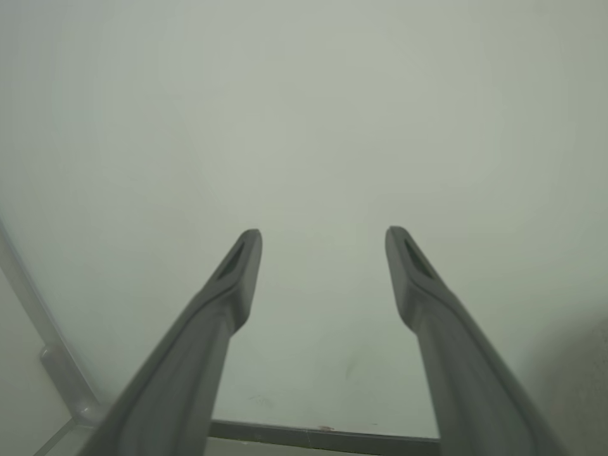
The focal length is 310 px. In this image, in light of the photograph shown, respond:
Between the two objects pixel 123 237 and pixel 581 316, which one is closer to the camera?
pixel 581 316

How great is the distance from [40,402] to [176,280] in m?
0.418

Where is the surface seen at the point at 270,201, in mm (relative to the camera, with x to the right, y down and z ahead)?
(-42, -34, 395)

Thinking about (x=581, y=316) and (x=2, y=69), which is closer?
(x=581, y=316)

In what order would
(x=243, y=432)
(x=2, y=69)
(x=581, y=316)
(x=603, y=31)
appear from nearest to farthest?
(x=603, y=31), (x=581, y=316), (x=2, y=69), (x=243, y=432)

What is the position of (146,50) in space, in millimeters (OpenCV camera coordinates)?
(-185, -209, 363)

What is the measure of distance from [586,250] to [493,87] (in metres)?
0.195

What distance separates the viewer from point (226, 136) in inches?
14.85

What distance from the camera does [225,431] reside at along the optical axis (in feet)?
2.017

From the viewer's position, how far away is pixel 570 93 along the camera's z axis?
0.874 feet

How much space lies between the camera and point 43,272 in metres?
0.582

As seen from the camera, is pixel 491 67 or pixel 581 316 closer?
pixel 491 67

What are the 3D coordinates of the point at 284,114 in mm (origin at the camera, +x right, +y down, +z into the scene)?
(-21, -127, 347)

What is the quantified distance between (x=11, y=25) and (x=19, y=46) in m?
0.027

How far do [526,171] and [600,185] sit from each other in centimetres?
6.7

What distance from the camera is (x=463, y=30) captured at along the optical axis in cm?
27.2

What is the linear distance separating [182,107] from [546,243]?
437 mm

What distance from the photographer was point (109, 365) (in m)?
0.636

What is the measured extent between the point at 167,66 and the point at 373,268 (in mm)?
346

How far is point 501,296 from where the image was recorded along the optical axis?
1.180 ft

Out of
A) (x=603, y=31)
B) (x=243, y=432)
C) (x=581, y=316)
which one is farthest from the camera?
(x=243, y=432)

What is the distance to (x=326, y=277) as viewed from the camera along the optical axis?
1.369ft

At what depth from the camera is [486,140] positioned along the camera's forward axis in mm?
301
